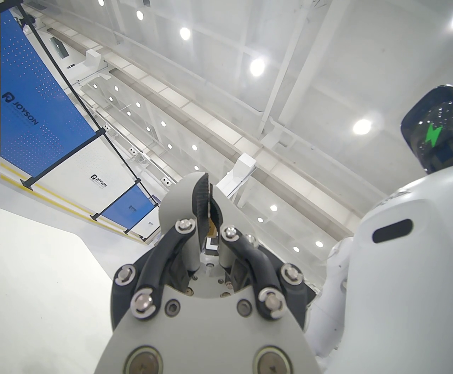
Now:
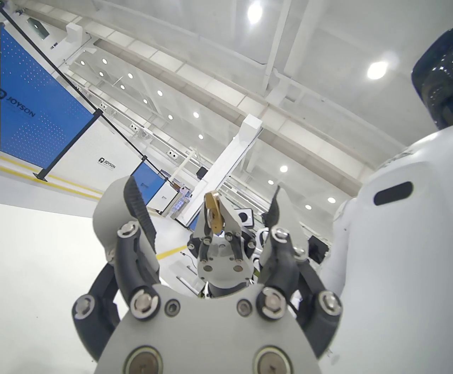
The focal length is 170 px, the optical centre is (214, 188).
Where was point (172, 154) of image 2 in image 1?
[166, 181]
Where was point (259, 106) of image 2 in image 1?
[254, 147]
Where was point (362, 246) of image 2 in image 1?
[363, 286]
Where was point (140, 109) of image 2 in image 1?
[142, 135]
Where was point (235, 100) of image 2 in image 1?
[232, 139]
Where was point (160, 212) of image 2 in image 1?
[143, 239]
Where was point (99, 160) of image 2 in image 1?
[92, 177]
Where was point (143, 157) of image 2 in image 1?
[137, 180]
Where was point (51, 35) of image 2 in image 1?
[70, 56]
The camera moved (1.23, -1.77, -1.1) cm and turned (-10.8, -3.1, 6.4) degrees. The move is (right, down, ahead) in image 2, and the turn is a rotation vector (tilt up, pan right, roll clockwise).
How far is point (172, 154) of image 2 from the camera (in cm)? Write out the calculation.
In image 1: (166, 181)
Lens distortion: small
Without the rotation = (166, 181) rotated by (10.8, 3.1, -6.4) degrees = (173, 154)
Shift in x = 173 - 172 = 1 px, too small to triangulate
Estimated depth: about 883.6 cm
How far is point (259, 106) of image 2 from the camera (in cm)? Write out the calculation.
In image 1: (254, 147)
Lens distortion: small
Without the rotation = (254, 147) rotated by (10.8, 3.1, -6.4) degrees = (260, 105)
Shift in x = 260 - 259 = 1 px, too small to triangulate
Estimated depth: about 727.2 cm
